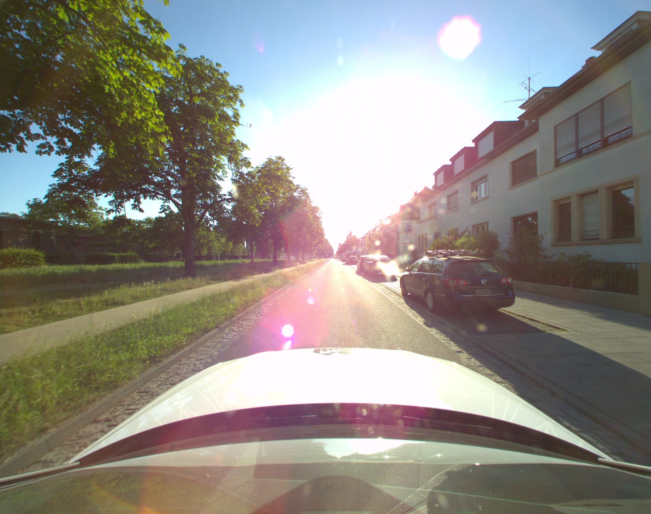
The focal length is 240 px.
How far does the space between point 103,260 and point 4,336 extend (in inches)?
1576

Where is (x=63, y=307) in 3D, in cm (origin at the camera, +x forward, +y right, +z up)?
(633, -694, -134)

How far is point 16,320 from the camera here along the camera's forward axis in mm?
5253

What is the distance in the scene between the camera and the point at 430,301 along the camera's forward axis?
261 inches

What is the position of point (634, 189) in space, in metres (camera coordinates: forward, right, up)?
(7.21, 9.00, 1.93)

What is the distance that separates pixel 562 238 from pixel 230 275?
16.9 meters

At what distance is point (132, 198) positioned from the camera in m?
11.1

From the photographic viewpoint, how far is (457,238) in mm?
15843

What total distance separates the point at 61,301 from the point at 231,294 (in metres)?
4.49

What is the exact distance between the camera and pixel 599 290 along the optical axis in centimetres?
678

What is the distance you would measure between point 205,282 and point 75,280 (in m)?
5.76

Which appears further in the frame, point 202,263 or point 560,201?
point 202,263

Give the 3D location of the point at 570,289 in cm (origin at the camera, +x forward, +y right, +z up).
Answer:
(715, 706, -98)

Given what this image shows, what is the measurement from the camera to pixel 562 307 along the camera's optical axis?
634cm

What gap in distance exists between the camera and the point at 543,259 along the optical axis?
9063 millimetres

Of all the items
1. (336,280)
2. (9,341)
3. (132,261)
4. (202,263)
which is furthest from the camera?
(132,261)

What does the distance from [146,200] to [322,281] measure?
34.9ft

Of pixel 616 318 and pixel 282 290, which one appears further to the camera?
pixel 282 290

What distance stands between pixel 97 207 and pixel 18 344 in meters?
10.5

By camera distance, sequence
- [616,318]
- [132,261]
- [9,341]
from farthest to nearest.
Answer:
1. [132,261]
2. [616,318]
3. [9,341]

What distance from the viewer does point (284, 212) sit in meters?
29.9

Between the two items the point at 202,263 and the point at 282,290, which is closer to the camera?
the point at 282,290

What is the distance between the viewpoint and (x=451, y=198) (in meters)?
21.0
